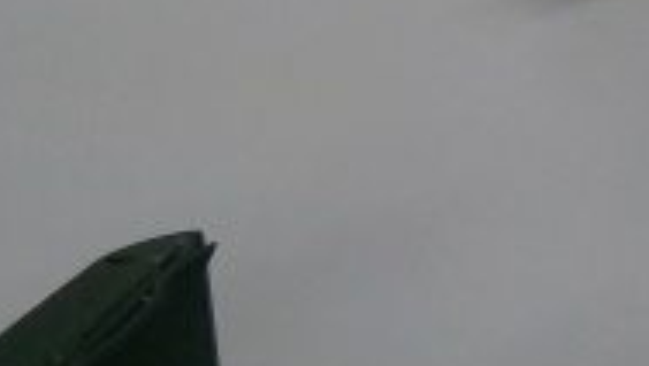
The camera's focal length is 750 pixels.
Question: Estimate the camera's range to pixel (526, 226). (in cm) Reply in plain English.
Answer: 19.2 centimetres, roughly.

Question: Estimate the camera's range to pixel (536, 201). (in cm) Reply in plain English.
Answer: 19.9 centimetres, roughly.

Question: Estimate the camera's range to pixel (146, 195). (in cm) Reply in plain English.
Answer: 20.6 centimetres, roughly.

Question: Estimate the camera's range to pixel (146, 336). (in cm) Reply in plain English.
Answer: 8.0 centimetres, roughly.

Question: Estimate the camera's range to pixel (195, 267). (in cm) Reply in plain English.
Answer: 8.8 centimetres, roughly.

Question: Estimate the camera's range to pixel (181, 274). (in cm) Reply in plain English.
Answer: 8.6 centimetres, roughly.

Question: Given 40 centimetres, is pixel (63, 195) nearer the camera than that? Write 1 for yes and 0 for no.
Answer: 1

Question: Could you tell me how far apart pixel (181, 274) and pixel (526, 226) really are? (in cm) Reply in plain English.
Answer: roughly 12.6 centimetres

